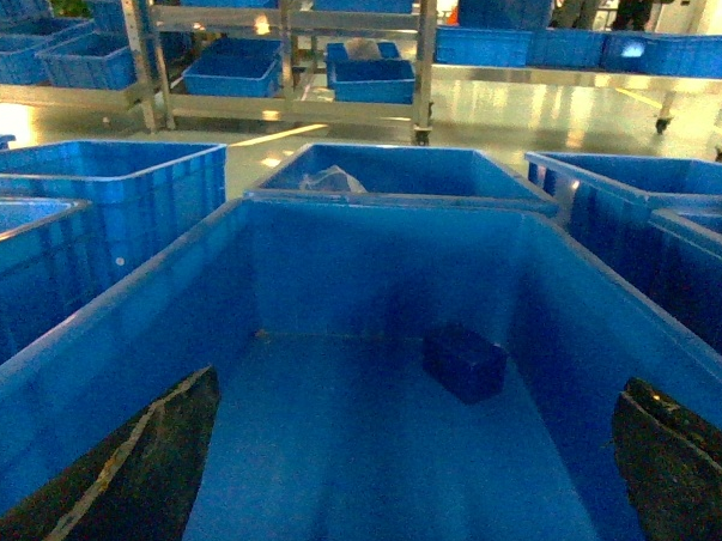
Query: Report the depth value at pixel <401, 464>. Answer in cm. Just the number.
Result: 38.0
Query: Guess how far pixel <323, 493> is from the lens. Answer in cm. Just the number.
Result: 35.6
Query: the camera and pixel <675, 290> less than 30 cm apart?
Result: No
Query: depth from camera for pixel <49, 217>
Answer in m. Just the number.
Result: 0.437
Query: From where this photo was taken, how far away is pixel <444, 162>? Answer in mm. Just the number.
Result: 952
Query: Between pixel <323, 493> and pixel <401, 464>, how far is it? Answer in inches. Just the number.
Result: 2.6
